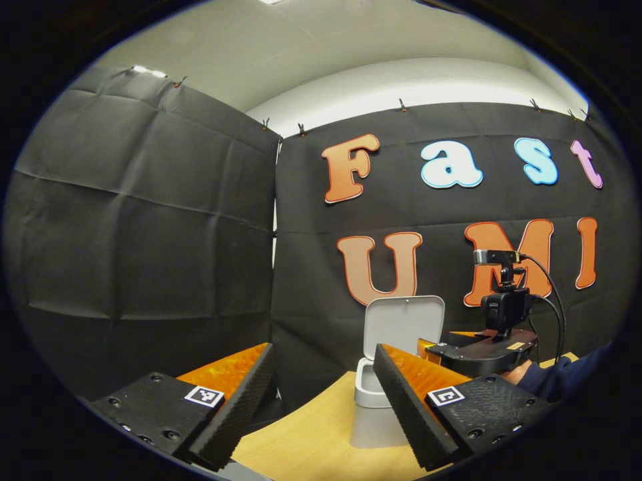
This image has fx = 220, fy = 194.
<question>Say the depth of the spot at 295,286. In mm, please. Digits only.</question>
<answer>961</answer>
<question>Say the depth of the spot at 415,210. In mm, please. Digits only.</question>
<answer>775</answer>
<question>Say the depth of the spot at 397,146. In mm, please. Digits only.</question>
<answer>872</answer>
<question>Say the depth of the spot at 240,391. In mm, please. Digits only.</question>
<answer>74</answer>
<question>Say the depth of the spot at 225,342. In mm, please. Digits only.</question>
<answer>681</answer>
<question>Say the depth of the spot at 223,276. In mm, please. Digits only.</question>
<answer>749</answer>
